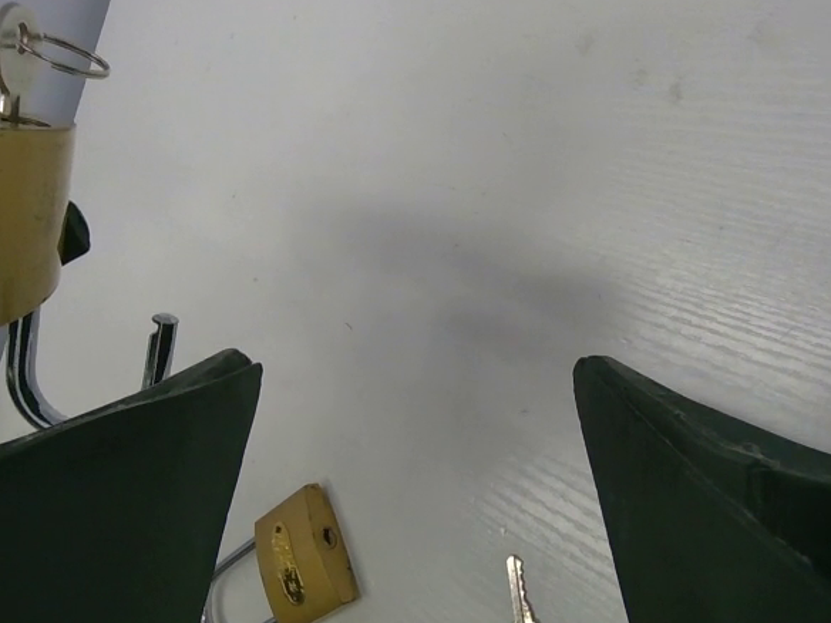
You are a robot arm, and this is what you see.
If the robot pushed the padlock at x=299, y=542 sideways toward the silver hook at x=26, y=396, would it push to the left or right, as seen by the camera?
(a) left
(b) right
a
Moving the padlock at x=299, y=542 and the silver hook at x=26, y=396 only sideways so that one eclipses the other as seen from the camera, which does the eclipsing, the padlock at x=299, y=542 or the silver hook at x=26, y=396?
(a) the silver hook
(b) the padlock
a
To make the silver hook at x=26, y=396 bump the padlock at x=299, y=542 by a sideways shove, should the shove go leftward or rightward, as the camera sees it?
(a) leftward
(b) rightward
b
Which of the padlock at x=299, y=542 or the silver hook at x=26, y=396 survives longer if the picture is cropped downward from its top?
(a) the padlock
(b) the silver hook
a
